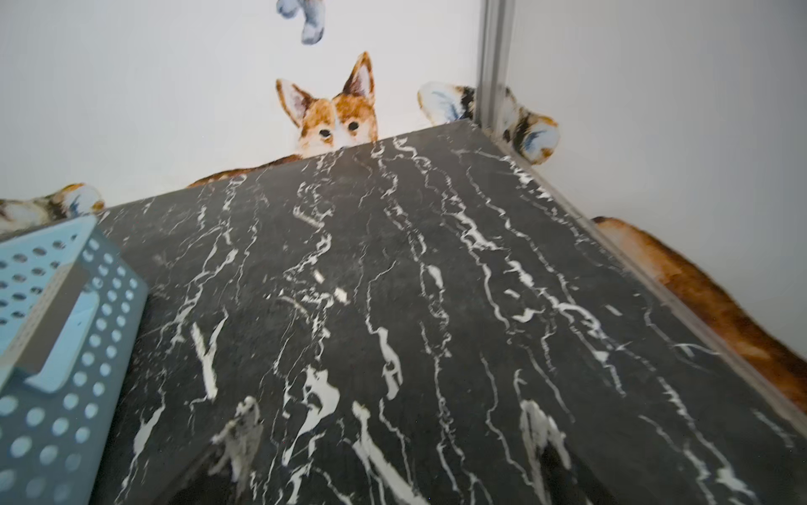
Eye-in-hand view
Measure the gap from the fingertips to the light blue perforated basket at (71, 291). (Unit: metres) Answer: 0.238 metres
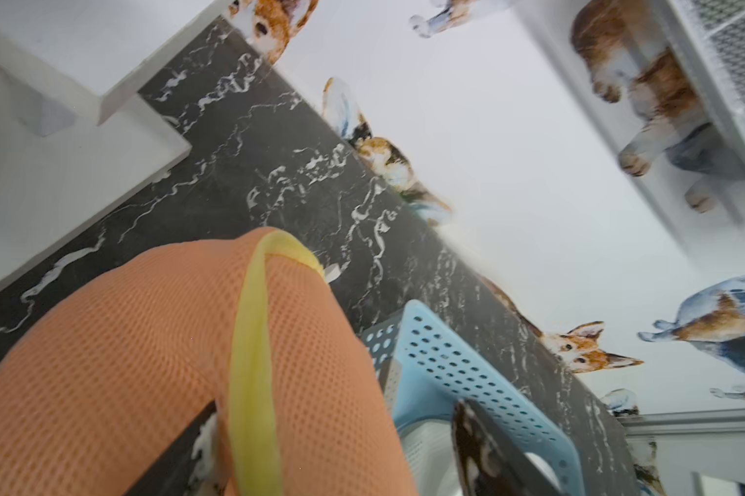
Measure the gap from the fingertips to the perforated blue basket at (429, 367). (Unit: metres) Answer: 0.286 metres
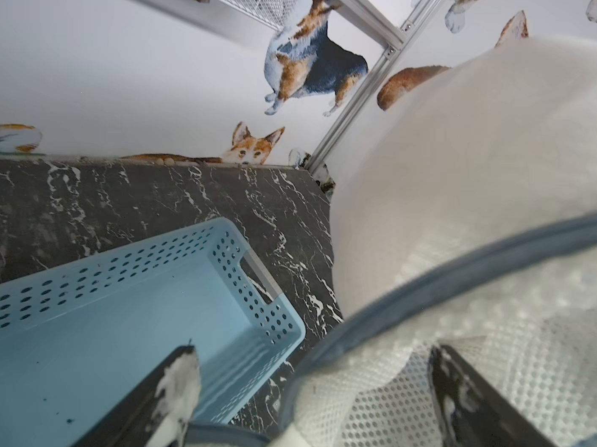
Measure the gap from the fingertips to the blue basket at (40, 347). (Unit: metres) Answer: 0.354 metres
